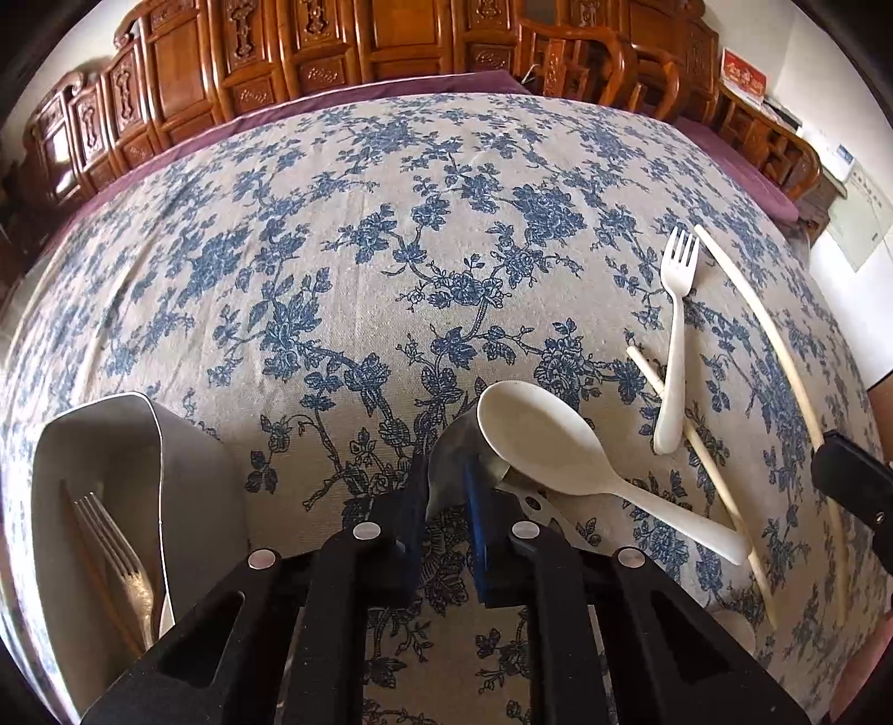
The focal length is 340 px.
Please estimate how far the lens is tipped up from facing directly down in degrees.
29
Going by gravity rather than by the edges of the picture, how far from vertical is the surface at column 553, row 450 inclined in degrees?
79
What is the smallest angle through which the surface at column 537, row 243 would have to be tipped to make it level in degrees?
0
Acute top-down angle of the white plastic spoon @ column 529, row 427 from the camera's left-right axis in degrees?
29
